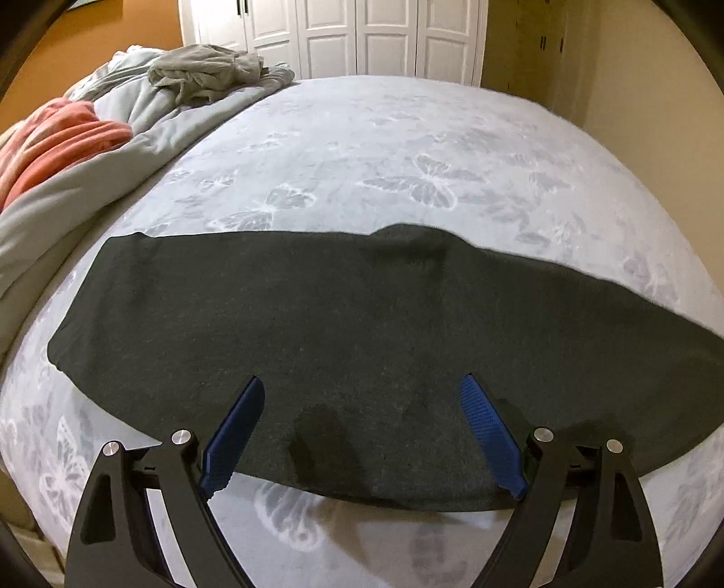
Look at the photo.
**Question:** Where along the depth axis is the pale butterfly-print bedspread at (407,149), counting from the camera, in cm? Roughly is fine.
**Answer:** Depth: 37 cm.

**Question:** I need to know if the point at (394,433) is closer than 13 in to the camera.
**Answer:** Yes.

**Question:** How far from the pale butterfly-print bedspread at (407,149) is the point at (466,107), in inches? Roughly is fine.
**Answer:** It comes to 18 in.

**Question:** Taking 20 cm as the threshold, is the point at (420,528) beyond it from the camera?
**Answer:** No.

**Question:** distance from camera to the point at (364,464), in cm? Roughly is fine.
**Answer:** It's about 13 cm away.

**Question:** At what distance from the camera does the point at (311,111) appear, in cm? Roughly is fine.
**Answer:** Depth: 56 cm.

